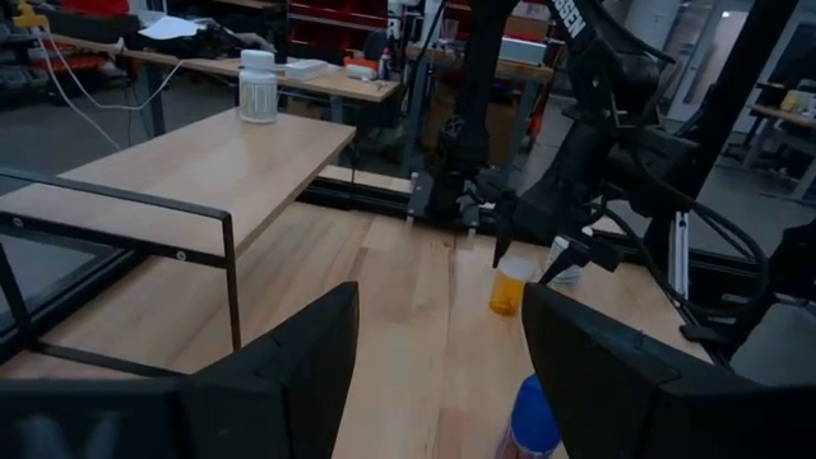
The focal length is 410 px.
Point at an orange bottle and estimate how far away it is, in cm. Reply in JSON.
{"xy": [511, 283], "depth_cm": 50.0}
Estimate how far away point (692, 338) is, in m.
0.539
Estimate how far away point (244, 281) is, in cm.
50.9
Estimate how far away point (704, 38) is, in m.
4.532
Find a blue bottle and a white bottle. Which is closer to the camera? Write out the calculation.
Blue bottle: at (533, 418), depth ≈ 29.5 cm
White bottle: at (256, 87), depth ≈ 57.6 cm
Depths: 29.5 < 57.6
Closer to the camera: blue bottle
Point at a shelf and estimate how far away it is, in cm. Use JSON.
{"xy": [179, 172], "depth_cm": 41.4}
